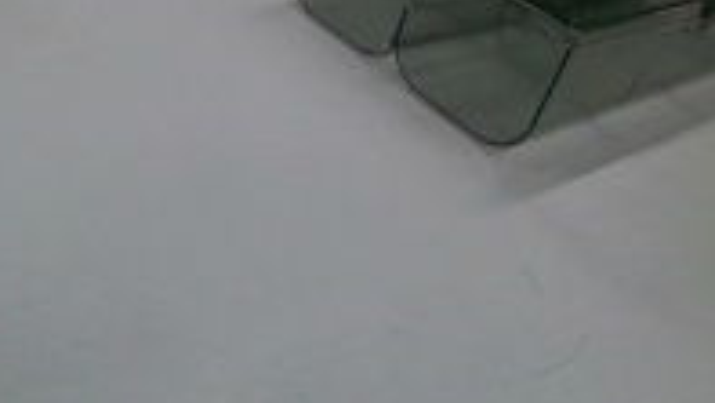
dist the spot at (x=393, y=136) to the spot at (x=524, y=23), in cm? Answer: The distance is about 5.3 cm.
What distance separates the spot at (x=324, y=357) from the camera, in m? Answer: Its depth is about 0.179 m.
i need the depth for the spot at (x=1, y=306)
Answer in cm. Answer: Somewhere near 16.2 cm.
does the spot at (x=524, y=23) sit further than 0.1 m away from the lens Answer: yep
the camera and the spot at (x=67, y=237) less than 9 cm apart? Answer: nope
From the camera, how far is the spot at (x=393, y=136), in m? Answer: Maybe 0.258 m.
